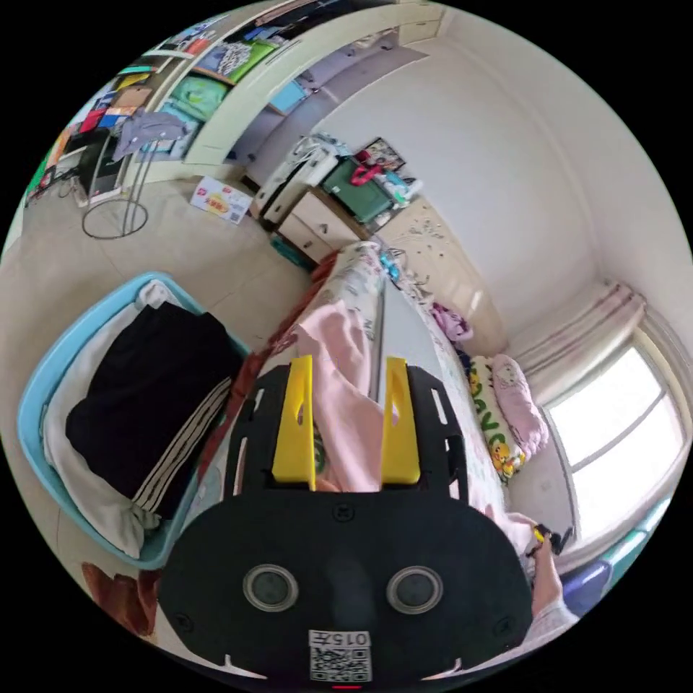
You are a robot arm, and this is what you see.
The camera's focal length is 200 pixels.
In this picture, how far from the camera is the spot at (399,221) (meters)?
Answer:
Looks like 1.710 meters.
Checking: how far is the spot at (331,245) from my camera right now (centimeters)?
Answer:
The camera is 140.3 centimeters from the spot at (331,245).
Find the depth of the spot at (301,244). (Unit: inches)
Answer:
I'd estimate 56.7 inches.
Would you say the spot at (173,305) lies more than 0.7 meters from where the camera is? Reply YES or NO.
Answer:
NO.
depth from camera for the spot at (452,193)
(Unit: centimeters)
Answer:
It's 148.0 centimeters away.
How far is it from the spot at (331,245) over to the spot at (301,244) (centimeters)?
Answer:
Roughly 25.2 centimeters in a straight line.
